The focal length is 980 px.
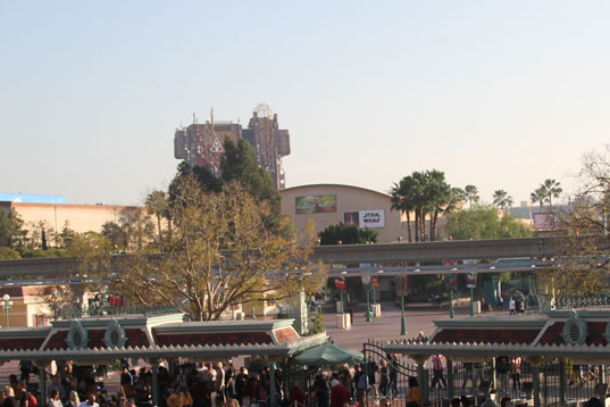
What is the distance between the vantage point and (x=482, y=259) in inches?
2788

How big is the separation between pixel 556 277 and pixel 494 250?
37645 millimetres

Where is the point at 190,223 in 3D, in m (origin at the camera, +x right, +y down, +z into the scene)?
(-4.56, 0.81, 39.49)

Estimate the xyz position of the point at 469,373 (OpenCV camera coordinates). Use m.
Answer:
(4.69, 4.84, 27.57)

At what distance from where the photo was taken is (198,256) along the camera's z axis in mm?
38691

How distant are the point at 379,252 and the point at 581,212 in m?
40.7

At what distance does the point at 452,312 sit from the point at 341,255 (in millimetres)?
24156

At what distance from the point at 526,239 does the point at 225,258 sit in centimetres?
3314

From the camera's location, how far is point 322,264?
43844mm

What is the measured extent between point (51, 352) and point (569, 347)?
12923 mm

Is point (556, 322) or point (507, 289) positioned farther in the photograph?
point (507, 289)

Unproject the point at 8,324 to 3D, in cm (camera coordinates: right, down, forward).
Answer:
(-1517, 622, 5087)

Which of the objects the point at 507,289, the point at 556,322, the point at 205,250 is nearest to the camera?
the point at 556,322

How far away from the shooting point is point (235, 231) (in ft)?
131

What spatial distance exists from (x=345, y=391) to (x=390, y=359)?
3864mm

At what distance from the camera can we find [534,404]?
20983 millimetres

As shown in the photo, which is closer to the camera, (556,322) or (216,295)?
(556,322)

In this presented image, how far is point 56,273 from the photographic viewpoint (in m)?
70.5

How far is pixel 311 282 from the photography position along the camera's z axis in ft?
134

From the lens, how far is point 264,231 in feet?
135

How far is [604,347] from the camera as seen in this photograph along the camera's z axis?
19.9 m

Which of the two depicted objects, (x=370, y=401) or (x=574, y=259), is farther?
(x=574, y=259)

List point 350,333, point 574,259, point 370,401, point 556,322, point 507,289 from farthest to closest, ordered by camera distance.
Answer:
point 507,289 > point 350,333 > point 574,259 > point 370,401 > point 556,322
